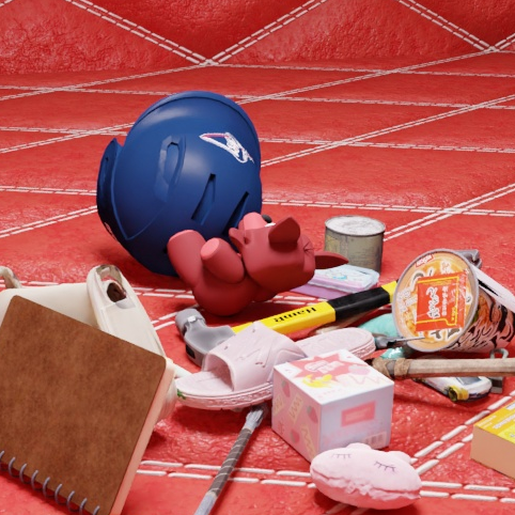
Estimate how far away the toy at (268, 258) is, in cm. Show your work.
Edges: (205, 310), (340, 254)
True size ≈ 19.2 cm
Size in pixels = √((340 - 205)² + (310 - 254)²) = 146 px
Focal length ≈ 980 px
Depth = focal length · true size / size in pixels = 980 · 19.2 / 146 = 128.9 cm
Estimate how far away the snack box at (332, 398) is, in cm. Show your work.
Edges: (272, 405), (393, 405)
True size ≈ 12.7 cm
Size in pixels = 393 - 272 = 121 px
Depth = focal length · true size / size in pixels = 980 · 12.7 / 121 = 102.9 cm
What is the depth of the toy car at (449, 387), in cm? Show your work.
Edges: (417, 382), (491, 382)
True size ≈ 8.7 cm
Size in pixels = 491 - 417 = 74 px
Depth = focal length · true size / size in pixels = 980 · 8.7 / 74 = 115.2 cm
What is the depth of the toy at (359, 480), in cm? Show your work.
Edges: (311, 463), (421, 487)
True size ≈ 10.9 cm
Size in pixels = √((421 - 311)² + (487 - 463)²) = 113 px
Depth = focal length · true size / size in pixels = 980 · 10.9 / 113 = 94.5 cm
